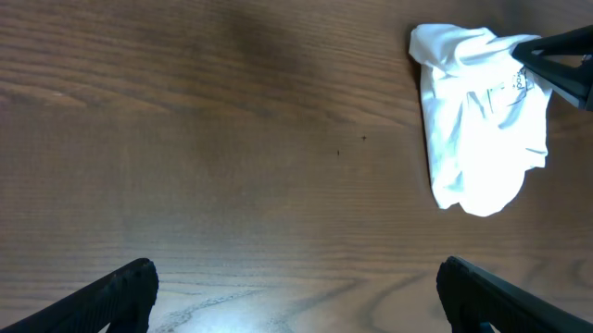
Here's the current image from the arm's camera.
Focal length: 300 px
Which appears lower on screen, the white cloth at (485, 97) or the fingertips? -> the fingertips
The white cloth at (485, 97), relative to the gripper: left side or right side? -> right
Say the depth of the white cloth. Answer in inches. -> 13.5
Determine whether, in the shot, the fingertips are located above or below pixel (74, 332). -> above
